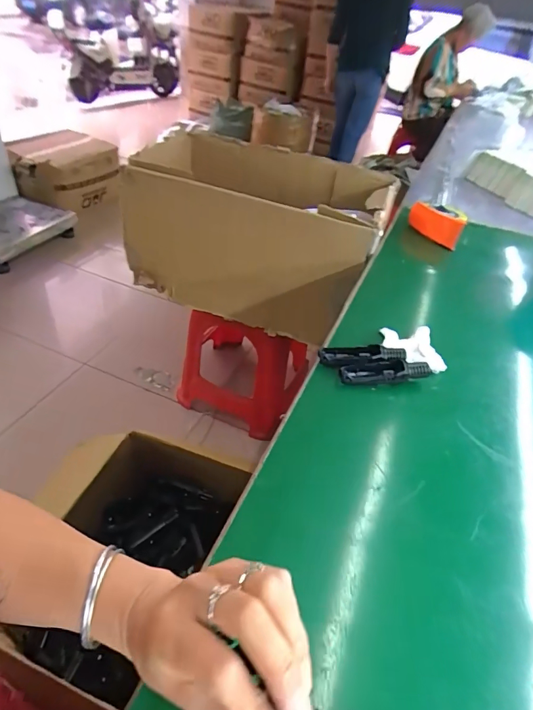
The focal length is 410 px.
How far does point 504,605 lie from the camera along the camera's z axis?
0.37 m

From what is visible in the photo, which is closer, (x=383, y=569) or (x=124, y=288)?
(x=383, y=569)

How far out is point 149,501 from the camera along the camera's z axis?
1.03 m

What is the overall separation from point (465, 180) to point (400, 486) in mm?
1187

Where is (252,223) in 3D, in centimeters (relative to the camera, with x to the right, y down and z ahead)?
(-3.3, -30.5, 95.4)

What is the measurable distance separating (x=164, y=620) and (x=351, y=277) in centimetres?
72.8

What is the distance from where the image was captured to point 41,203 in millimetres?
2349

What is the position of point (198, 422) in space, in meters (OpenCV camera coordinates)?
(-0.237, 0.237, 1.437)

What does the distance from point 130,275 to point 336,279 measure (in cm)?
161.9

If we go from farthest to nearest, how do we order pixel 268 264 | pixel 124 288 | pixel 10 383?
1. pixel 124 288
2. pixel 10 383
3. pixel 268 264

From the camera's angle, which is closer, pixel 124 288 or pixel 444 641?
pixel 444 641

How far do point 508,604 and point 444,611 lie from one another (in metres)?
0.06

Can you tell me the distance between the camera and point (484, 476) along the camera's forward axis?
46.2cm

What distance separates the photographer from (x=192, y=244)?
108.9cm

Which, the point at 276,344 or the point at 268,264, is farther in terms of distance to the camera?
the point at 276,344

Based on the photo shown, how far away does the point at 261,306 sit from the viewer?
101.7 centimetres

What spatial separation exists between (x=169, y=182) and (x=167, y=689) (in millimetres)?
947

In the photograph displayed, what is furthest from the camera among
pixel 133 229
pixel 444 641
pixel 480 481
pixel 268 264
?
pixel 133 229

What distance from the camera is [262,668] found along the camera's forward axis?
19.5 cm

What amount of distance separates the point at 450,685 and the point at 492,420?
1.014 ft

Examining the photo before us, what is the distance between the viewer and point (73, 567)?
30.3cm

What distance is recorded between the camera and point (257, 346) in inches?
50.82

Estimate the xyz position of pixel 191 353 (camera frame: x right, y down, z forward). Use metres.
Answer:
(-0.250, -0.006, 1.378)
